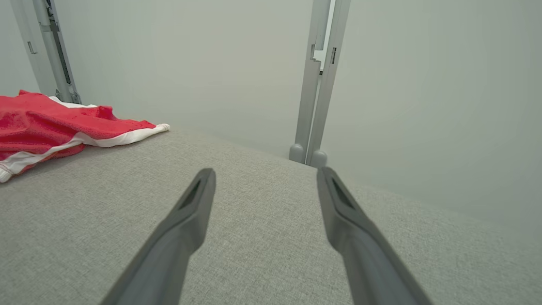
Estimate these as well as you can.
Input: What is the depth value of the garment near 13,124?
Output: Roughly 28.2cm.
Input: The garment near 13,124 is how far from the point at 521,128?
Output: Roughly 84.0cm.
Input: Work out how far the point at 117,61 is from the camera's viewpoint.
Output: Roughly 88.6cm.
